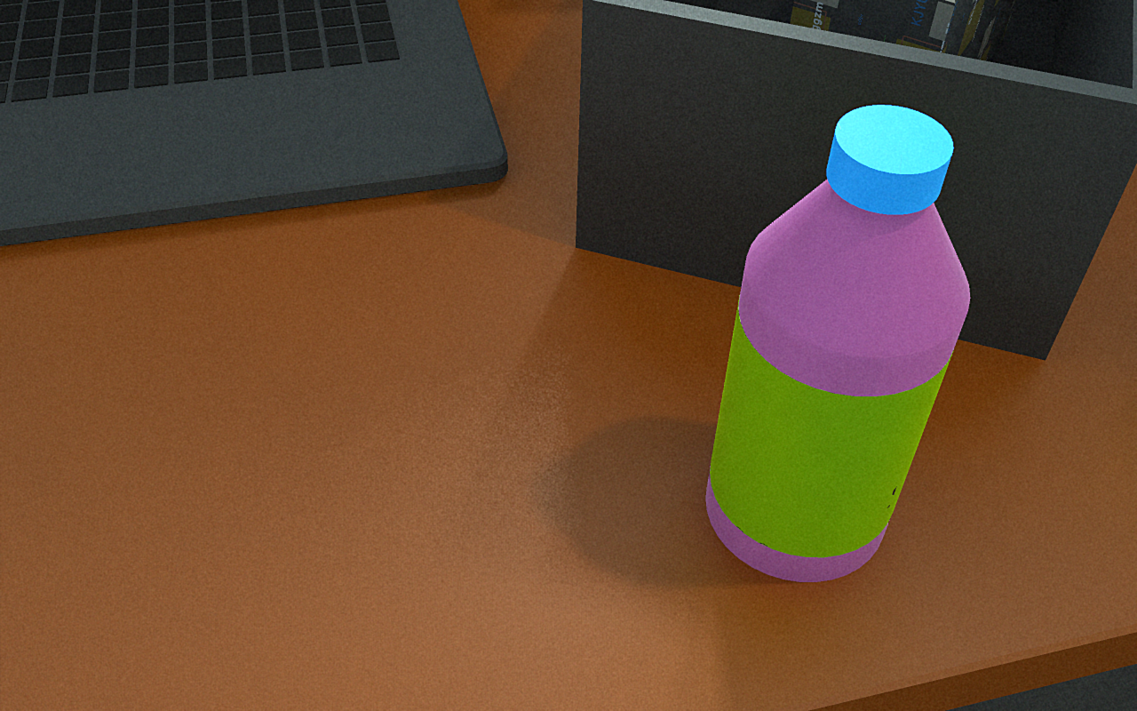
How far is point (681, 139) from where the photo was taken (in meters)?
0.448

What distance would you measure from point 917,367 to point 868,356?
0.056 feet

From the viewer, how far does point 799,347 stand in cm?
31.7

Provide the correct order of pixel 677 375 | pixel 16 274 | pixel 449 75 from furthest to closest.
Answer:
pixel 449 75
pixel 16 274
pixel 677 375

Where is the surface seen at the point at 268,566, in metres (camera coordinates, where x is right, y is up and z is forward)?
(-0.102, -0.072, 0.391)

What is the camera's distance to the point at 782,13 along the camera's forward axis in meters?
0.641

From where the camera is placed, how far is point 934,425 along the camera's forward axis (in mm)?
440

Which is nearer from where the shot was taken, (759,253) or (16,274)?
(759,253)

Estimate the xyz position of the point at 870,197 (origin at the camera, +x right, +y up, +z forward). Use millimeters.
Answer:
(77, 40, 294)

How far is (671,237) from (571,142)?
0.334 feet

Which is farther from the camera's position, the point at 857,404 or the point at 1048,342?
the point at 1048,342

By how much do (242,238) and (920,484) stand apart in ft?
0.990

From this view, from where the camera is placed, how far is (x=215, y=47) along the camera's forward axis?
0.589 m

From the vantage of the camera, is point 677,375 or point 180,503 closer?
point 180,503

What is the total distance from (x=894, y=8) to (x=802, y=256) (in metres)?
0.214

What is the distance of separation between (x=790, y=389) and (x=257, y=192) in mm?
283

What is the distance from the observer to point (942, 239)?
1.023 ft

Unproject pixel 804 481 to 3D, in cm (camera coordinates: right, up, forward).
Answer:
(7.2, -3.8, 35.2)

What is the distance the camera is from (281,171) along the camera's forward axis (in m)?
0.521

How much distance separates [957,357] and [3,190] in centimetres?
41.4

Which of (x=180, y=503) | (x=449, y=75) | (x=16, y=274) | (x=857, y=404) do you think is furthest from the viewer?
(x=449, y=75)

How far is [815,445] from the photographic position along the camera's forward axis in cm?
34.0

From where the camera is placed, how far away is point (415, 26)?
1.995 feet
